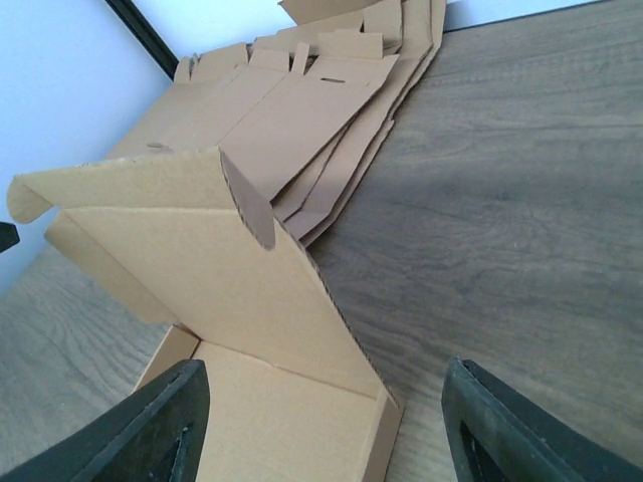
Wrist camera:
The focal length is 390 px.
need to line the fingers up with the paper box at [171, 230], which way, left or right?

left

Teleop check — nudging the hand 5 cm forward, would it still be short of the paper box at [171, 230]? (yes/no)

yes

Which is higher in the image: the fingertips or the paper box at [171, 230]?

the paper box at [171, 230]

